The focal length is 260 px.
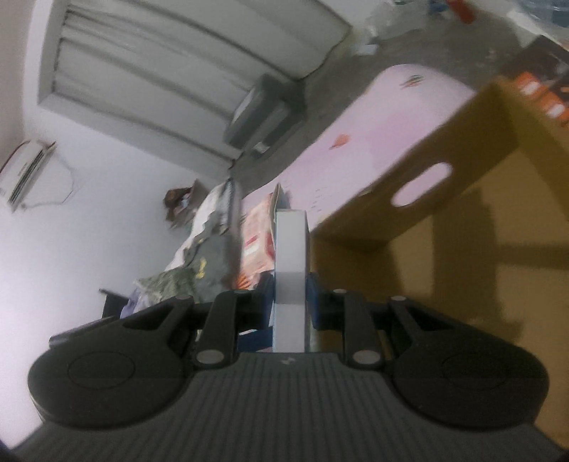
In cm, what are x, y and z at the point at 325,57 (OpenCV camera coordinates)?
(32.0, -141.2, 199.3)

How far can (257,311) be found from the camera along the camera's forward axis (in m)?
0.091

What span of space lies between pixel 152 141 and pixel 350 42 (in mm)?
2271

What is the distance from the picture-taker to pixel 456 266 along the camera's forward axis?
0.872ft

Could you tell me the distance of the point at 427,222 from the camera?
0.318m

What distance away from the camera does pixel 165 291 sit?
0.915 meters

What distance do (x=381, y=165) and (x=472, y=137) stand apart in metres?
0.215

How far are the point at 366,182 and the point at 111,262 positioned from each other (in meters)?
2.769

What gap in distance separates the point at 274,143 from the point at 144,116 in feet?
5.314

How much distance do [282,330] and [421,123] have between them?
15.94 inches

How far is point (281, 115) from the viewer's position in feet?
6.010

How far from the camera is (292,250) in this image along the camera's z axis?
0.456ft

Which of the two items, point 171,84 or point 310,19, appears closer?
point 310,19

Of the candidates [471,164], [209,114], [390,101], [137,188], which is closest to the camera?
[471,164]

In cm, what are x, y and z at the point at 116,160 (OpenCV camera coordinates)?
(-198.9, -67.5, 254.7)

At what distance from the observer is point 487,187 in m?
0.253

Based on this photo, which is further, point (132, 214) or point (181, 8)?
point (132, 214)

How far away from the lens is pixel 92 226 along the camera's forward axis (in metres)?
2.310

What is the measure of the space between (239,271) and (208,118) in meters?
2.313

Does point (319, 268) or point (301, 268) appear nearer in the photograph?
point (301, 268)

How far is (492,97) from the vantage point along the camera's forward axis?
17.9cm

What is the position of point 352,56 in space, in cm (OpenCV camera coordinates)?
(46.4, -119.5, 164.4)

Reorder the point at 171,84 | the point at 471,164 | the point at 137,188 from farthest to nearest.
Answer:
the point at 137,188, the point at 171,84, the point at 471,164
